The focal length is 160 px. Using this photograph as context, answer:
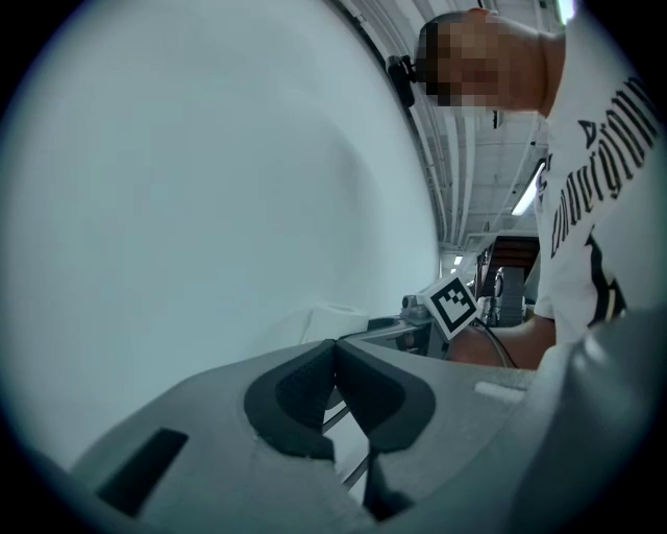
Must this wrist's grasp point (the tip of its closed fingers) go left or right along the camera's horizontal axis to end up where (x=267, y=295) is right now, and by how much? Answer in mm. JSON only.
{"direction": "left", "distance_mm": 90}

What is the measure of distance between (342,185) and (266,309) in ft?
0.854

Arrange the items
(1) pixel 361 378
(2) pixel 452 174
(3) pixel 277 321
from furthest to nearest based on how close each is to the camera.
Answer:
(2) pixel 452 174 > (3) pixel 277 321 > (1) pixel 361 378

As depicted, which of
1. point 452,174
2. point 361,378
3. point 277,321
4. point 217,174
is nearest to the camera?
point 361,378

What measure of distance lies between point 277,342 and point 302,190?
0.219m

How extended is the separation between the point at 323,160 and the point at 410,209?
2.259 ft

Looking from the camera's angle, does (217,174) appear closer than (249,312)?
Yes

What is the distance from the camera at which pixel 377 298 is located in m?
0.453

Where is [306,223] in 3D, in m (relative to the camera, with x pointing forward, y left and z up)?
(0.227, 0.041, 0.061)

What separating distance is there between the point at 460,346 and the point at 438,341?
0.158 feet

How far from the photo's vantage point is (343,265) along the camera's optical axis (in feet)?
0.998

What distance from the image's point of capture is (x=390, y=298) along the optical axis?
1.814ft

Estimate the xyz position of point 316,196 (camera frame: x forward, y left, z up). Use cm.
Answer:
(23.9, 2.9, 10.9)

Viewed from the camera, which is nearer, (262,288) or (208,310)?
(208,310)

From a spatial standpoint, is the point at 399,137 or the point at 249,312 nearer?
the point at 249,312

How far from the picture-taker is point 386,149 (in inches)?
19.75

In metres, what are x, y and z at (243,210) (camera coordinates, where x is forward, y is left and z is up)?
(0.154, 0.100, 0.060)

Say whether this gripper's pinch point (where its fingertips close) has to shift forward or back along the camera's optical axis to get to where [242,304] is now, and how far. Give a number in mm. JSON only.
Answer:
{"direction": "forward", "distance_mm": 48}

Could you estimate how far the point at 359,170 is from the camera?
1.125 ft

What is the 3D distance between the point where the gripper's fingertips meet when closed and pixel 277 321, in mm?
120

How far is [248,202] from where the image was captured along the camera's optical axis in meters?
0.158

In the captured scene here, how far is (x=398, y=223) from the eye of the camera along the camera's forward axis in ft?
1.967

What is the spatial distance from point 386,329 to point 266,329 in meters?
0.151

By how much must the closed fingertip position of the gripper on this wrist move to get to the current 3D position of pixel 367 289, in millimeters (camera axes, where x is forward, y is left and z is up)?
(284, -76, -10)

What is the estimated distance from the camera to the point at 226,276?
14.4cm

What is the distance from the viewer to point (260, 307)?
0.573 feet

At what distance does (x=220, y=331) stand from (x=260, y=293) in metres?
0.061
